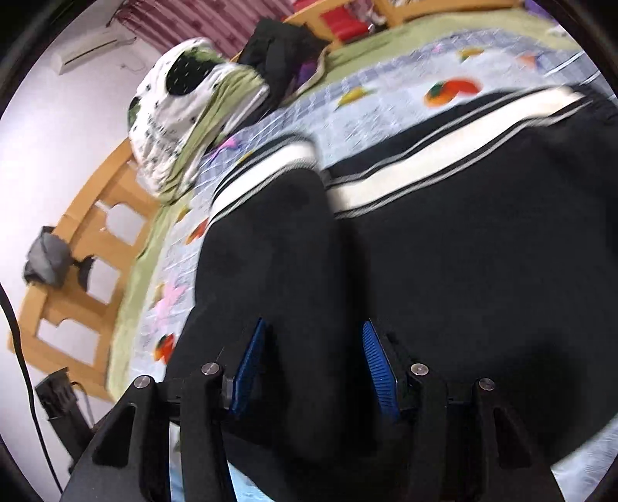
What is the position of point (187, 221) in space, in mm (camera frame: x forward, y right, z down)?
(508, -300, -99)

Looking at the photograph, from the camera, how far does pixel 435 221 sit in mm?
141

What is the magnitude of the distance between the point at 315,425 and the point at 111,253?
0.941 m

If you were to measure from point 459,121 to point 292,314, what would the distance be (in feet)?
0.652

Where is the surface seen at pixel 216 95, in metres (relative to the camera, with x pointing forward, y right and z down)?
(0.503, -0.269, -0.466)

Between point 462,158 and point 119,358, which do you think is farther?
point 119,358

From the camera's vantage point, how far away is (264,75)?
50.9 cm

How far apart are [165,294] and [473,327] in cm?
47.1

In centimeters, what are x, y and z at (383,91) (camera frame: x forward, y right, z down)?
(29.2, 11.0, -27.0)

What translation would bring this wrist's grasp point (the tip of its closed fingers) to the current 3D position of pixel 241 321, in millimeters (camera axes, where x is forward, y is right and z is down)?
(28, -51, 4)

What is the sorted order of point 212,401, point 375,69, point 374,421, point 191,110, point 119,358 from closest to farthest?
point 212,401 < point 374,421 < point 375,69 < point 119,358 < point 191,110

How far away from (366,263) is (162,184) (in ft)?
2.969

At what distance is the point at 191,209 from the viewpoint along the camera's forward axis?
524 mm

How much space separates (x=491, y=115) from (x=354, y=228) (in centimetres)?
15.3

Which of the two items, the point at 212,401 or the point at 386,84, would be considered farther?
the point at 386,84

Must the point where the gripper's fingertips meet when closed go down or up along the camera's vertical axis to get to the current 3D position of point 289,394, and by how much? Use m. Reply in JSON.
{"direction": "down", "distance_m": 0.033}

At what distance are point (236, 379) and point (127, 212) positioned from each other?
102.4 centimetres

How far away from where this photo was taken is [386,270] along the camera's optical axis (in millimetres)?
150

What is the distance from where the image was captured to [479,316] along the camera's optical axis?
10.1 centimetres

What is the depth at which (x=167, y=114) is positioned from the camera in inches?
20.90

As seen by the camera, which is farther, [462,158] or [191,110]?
[191,110]

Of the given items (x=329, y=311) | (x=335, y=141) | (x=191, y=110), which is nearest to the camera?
(x=329, y=311)

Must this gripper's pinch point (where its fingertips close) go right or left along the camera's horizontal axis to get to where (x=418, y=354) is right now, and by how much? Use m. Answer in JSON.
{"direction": "right", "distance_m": 0.056}

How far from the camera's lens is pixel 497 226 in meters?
0.111

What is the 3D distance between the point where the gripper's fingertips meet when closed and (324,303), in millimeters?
15

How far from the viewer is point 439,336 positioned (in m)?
0.111

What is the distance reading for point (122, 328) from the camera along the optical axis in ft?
1.674
